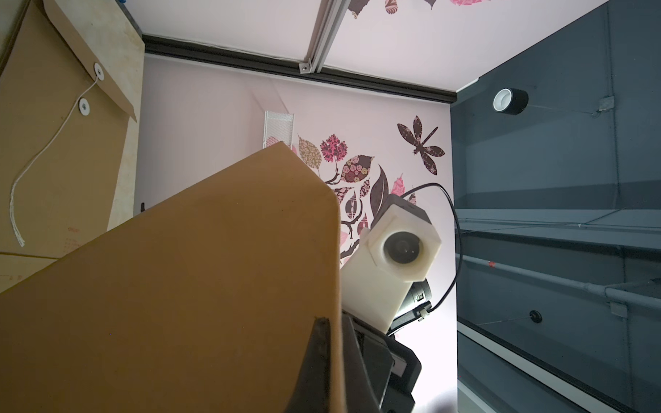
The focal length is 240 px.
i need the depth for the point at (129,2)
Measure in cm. 48.3
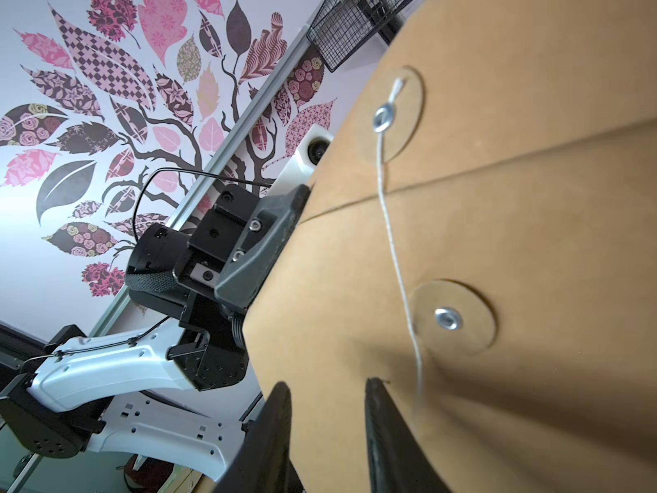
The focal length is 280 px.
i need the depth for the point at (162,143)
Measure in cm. 59.0
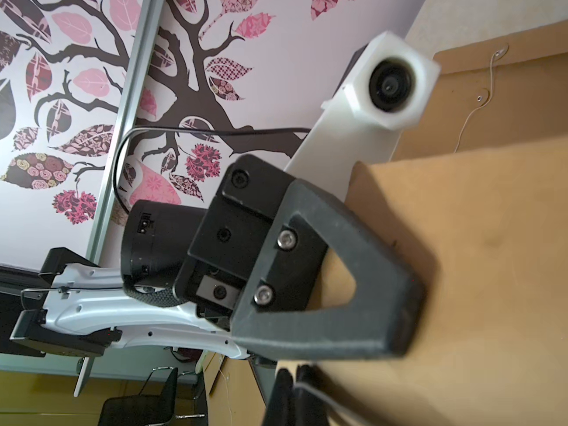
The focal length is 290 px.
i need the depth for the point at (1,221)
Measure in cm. 64.3
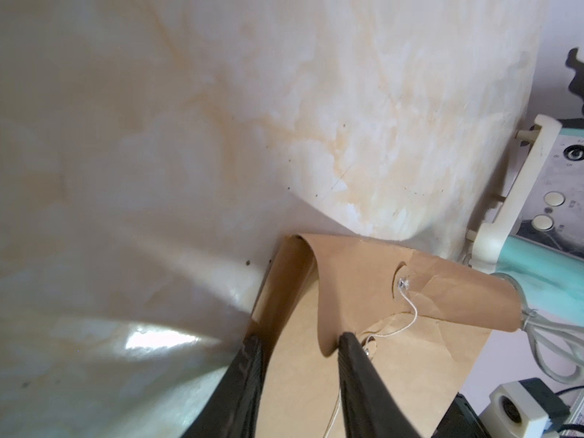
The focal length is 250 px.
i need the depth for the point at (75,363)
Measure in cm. 5.3
